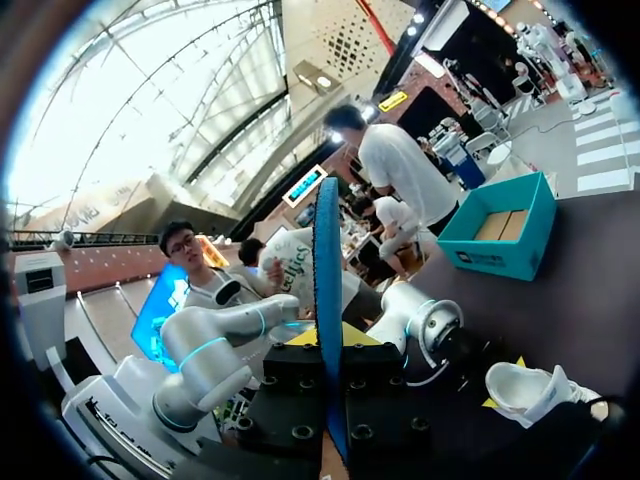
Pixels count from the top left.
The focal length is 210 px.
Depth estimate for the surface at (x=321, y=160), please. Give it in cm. ~736.9 centimeters
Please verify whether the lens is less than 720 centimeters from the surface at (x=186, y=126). yep
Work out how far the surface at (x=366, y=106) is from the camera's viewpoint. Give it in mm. ~5549 millimeters
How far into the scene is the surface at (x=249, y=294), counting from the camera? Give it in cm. ~96.8 centimeters
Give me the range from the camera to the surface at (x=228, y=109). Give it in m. ~4.299 meters
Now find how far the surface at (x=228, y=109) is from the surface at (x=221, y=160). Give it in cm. ~164.1 centimeters
